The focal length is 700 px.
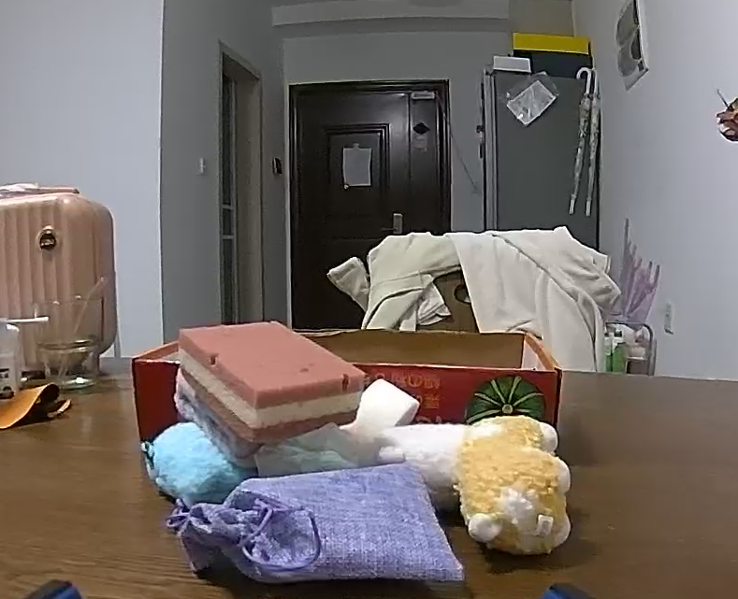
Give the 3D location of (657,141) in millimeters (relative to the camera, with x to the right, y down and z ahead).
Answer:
(989, -575, 2224)

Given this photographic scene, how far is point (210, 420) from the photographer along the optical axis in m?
0.424

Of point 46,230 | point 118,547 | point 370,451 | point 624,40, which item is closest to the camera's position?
point 118,547

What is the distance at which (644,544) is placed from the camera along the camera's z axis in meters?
0.355

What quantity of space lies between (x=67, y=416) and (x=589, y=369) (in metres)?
1.021

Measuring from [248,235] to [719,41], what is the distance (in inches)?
136.16

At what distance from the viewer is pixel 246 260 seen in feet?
14.922

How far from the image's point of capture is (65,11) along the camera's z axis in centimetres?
303.0

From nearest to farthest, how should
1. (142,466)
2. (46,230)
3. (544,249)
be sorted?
(142,466) → (46,230) → (544,249)

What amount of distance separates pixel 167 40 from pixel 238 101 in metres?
1.333

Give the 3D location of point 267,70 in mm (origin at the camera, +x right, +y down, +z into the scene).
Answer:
(-688, -1662, 4775)

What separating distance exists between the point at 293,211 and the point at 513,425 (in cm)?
496.4

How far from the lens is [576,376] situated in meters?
0.868

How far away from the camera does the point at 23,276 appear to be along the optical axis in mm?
814

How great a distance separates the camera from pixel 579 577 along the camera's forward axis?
31.4 cm

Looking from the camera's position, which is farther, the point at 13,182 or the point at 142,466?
the point at 13,182

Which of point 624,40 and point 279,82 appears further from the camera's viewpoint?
point 279,82

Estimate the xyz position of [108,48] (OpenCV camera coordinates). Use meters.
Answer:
(-1.204, -1.252, 3.026)

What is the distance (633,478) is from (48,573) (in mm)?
392

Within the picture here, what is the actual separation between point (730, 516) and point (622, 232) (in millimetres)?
2565

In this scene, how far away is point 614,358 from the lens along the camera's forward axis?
215.9cm

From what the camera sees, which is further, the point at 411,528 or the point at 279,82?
the point at 279,82

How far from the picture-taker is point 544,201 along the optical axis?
3325mm
